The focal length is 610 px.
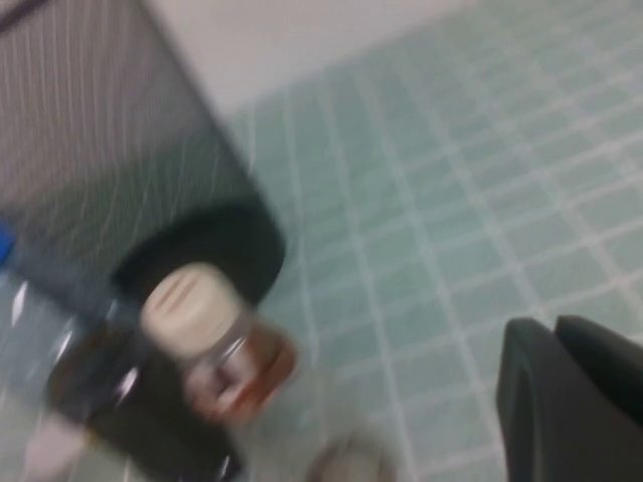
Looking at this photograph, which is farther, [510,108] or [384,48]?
[384,48]

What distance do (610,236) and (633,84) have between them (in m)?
0.16

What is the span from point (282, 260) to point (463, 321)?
0.16 meters

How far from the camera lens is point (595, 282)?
0.35 meters

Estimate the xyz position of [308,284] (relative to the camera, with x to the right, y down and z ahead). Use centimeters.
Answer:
(-0.7, 2.2, 44.3)

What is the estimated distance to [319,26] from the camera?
660 mm

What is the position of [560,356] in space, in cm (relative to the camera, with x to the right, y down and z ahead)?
(3.7, 1.6, 9.3)

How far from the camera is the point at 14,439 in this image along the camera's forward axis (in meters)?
0.47

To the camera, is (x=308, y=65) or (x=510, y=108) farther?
(x=308, y=65)

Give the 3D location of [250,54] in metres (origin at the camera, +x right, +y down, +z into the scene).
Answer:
(-0.075, -0.221, 0.675)

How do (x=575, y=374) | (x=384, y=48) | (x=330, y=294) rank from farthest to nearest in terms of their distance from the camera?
(x=384, y=48)
(x=330, y=294)
(x=575, y=374)

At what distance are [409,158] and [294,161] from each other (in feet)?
0.40

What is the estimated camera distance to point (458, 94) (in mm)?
543

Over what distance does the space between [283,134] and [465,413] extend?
1.249 feet

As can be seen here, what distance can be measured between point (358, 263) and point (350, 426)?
0.13 meters

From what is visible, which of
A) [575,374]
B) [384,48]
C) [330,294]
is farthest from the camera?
[384,48]

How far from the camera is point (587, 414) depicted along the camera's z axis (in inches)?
2.86

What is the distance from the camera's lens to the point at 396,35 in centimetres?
67.2

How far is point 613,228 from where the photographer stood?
1.211 feet

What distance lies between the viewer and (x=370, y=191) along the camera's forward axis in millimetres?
493

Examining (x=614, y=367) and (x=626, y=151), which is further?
(x=626, y=151)

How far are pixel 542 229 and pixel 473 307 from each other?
7.2 centimetres

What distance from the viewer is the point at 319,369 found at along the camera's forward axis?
38.4 centimetres
